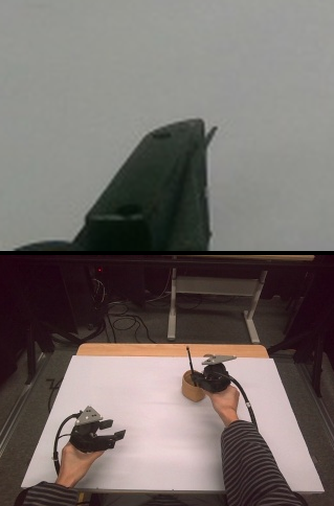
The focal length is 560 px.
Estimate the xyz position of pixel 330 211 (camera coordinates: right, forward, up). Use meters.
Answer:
(0.052, 0.174, -0.027)

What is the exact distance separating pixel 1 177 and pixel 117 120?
4.0cm

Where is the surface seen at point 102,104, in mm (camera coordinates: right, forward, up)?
(-21, 203, 7)

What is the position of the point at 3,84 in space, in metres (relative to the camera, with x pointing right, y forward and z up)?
(-0.054, 0.210, 0.014)

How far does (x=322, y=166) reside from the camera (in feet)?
0.600

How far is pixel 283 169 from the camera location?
18.3 centimetres

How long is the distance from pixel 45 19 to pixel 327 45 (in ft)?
0.353

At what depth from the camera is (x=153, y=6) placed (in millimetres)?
228

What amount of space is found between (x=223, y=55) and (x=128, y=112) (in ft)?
0.139

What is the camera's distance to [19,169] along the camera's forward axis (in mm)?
190

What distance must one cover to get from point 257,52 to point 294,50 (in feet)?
0.047

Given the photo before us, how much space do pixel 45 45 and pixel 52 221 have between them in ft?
0.234

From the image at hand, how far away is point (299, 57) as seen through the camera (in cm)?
21.0

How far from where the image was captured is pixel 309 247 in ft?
0.549

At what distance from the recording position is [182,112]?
19.9 centimetres

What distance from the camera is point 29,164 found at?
0.627 feet

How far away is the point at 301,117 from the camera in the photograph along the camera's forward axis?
0.195 meters
